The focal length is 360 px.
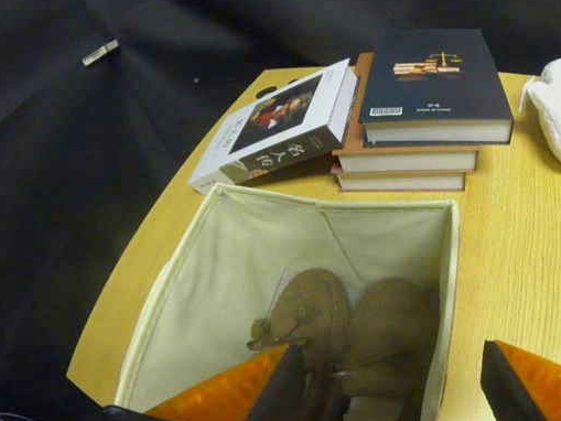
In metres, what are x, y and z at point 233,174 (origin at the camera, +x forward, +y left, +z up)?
(0.526, 0.071, 0.058)

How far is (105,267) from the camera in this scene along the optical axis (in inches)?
36.95

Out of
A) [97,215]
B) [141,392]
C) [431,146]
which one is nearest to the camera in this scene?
[141,392]

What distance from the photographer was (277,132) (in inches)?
17.85

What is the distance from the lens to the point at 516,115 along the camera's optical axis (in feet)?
1.50

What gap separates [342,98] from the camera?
42.5 centimetres

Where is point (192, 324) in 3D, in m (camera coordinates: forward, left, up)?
(0.295, 0.082, -0.109)

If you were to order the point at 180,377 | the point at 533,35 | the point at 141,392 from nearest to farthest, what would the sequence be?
the point at 141,392 < the point at 180,377 < the point at 533,35

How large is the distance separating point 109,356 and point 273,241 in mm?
372

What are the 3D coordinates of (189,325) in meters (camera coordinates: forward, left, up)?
(0.291, 0.084, -0.109)

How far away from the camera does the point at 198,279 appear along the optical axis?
304mm

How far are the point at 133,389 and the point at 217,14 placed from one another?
0.84 m

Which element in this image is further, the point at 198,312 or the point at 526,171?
the point at 526,171

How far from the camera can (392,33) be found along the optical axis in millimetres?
507

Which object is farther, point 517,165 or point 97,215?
point 97,215

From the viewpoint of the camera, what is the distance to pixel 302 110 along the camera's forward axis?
1.473 feet

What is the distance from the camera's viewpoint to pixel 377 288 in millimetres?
327

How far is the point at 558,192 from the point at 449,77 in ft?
0.72

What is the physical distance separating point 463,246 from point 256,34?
70.9cm

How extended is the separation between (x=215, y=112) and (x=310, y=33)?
408 mm

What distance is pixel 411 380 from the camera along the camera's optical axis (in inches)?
10.72

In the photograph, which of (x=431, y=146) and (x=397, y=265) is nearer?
(x=397, y=265)

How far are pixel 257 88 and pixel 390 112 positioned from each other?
49.0 centimetres
